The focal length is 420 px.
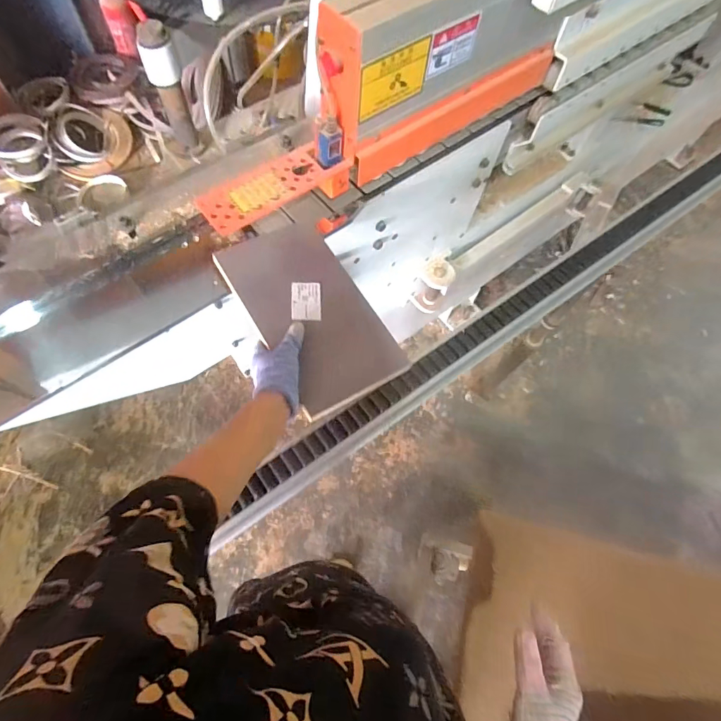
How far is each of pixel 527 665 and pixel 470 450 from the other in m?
1.029

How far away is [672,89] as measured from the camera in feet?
4.246

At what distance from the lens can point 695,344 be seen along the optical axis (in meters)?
1.590

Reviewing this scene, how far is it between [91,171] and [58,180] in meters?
0.156

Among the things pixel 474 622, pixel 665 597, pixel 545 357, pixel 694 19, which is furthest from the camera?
pixel 545 357

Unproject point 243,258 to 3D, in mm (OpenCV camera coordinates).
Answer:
(-167, -142, 590)

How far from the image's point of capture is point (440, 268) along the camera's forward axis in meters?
1.058

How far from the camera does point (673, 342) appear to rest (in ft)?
5.347

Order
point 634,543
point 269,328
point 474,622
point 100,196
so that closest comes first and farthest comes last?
point 269,328
point 474,622
point 634,543
point 100,196

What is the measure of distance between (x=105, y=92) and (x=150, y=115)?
0.254 metres

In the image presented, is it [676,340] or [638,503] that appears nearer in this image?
[638,503]

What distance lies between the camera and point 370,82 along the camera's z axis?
55.0cm

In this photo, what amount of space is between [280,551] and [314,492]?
0.209 meters

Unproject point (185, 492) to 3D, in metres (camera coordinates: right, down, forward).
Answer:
(-0.157, 0.118, 0.360)

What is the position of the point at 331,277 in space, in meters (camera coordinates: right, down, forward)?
(-0.043, -0.116, 0.601)

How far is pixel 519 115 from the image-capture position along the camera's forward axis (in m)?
0.842

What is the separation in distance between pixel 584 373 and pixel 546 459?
0.347 metres

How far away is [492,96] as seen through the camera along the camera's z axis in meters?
0.746

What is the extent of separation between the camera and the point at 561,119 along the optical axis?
0.895m

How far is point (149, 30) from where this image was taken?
918 mm

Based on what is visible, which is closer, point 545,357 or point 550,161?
point 550,161

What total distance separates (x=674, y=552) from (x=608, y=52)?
1.305 m
